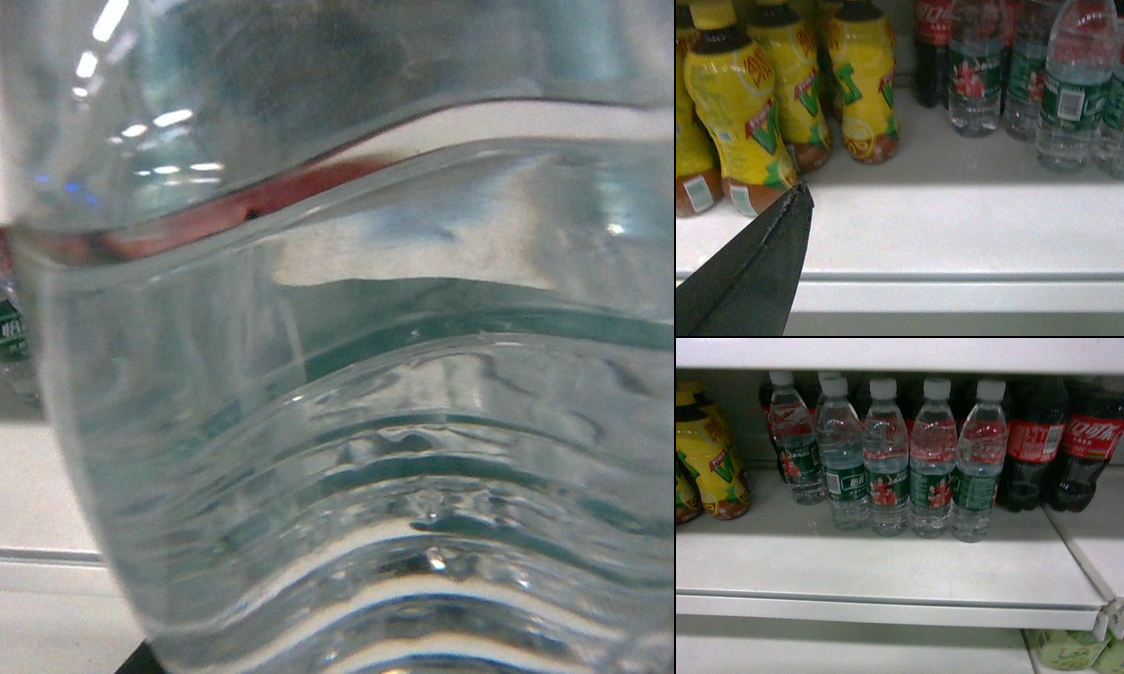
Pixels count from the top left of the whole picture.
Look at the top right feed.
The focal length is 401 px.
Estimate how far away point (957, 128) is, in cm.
50.9
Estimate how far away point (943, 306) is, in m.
0.335
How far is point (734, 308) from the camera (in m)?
0.066
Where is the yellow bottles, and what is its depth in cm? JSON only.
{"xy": [738, 92], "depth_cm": 31.3}
